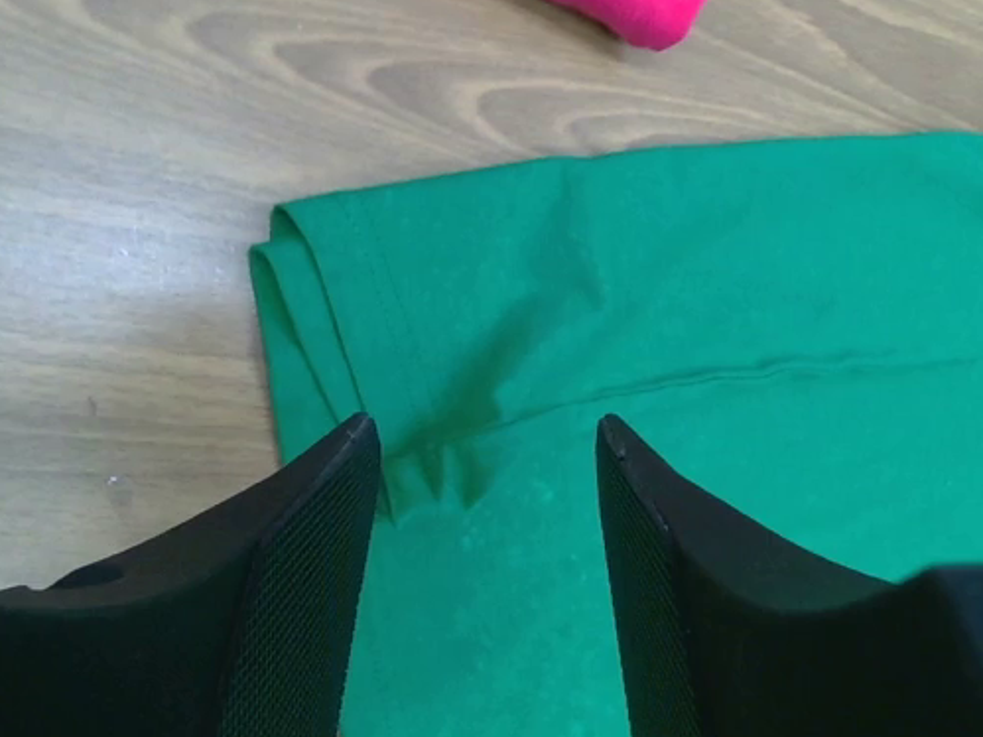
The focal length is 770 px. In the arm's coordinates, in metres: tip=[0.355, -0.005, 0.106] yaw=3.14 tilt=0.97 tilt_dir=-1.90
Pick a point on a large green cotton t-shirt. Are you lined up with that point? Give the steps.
Large green cotton t-shirt: pixel (871, 335)
Where the gripper would land if it went straight down: (369, 404)
Gap right in the picture ≈ 0.206 m
Gap up in the picture ≈ 0.021 m
Picture right, in the arm's axes = (cos(yaw), sin(yaw)) = (cos(3.14), sin(3.14)) = (-1.000, 0.002)
Picture up, in the arm's axes = (-sin(yaw), cos(yaw)) = (-0.002, -1.000)
Move = gap right × picture right + gap up × picture up = 0.206 × (-1.000, 0.002) + 0.021 × (-0.002, -1.000) = (-0.206, -0.021) m
Target = tip + move = (0.355, -0.005) + (-0.206, -0.021) = (0.149, -0.026) m
Length of the move = √((-0.206)² + (-0.021)²) = 0.207 m
Lined up (within 0.02 m)? 0.207 ≥ 0.02, so no
